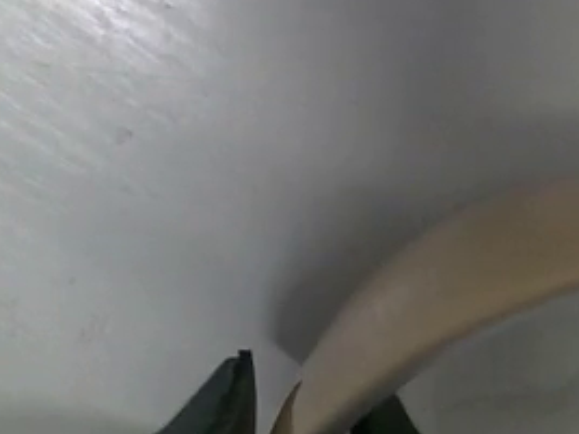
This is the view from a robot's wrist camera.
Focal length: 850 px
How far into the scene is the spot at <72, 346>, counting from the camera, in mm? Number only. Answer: 169
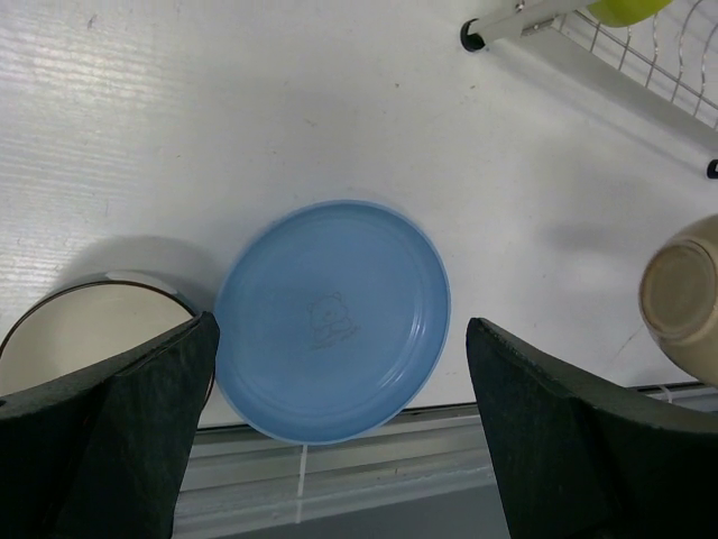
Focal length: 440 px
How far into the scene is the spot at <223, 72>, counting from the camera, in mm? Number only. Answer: 295
